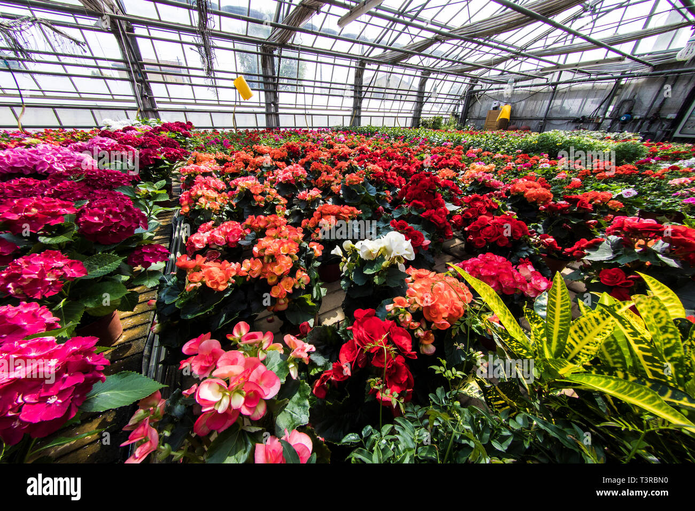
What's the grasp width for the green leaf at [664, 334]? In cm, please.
~3.8 centimeters.

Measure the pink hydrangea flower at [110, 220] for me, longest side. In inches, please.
~6.9 inches.

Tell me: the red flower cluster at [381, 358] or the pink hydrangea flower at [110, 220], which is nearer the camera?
The red flower cluster.

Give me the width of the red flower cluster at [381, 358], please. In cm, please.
~16.1 centimeters.

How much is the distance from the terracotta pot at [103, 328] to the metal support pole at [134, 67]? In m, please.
~5.091 meters.

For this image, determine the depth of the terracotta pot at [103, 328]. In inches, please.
~26.1 inches.

